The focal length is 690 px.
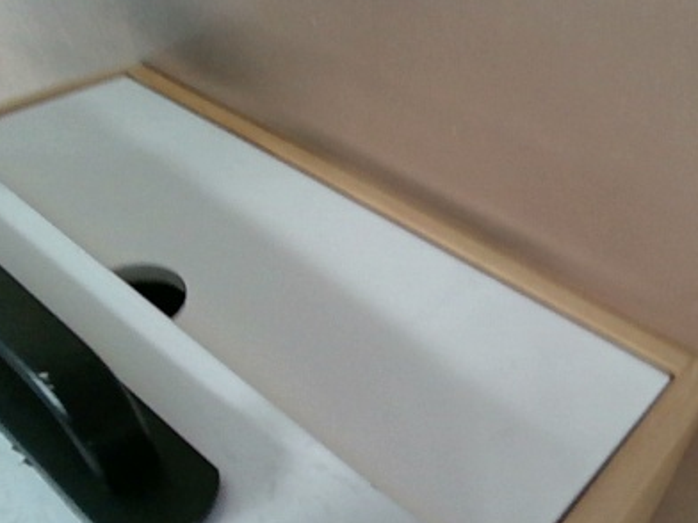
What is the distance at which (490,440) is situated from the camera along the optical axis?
19.0 cm

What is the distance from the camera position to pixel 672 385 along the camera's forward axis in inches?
7.98

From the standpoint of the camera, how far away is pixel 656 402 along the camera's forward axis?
0.198m

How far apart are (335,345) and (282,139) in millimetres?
126

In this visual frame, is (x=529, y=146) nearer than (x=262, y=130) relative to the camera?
Yes

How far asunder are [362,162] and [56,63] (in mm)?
277

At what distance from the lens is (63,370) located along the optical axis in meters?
0.168

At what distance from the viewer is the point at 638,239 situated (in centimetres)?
20.8

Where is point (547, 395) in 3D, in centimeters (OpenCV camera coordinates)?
(6.0, 4.1, 20.2)

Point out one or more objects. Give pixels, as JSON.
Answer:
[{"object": "handle", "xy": [20, 386]}]

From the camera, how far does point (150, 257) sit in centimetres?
25.4

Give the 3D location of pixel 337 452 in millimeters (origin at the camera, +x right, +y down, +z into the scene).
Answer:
(-3, 53, 189)

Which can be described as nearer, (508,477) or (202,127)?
(508,477)

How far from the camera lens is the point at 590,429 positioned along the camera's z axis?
0.628 ft

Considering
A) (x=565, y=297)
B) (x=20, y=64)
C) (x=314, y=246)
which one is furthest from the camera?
(x=20, y=64)

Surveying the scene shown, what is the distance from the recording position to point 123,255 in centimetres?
25.5

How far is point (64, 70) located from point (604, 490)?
422mm

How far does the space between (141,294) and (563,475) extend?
0.152 metres
